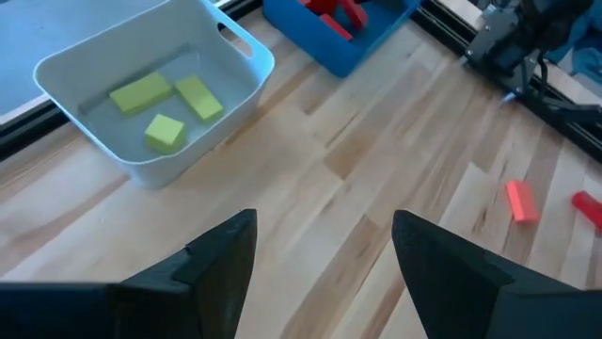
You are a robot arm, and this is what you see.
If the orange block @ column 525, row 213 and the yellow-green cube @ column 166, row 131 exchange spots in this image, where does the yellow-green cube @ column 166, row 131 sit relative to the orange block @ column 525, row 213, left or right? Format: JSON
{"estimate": "right"}

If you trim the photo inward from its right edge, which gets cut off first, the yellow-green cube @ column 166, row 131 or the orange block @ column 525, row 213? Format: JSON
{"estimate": "the orange block"}

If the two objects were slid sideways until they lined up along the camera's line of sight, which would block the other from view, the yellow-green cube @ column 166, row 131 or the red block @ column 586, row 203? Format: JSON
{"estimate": "the yellow-green cube"}

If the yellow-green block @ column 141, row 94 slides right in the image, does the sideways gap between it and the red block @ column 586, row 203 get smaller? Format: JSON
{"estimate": "yes"}

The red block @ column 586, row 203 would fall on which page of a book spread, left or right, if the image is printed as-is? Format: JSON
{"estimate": "right"}

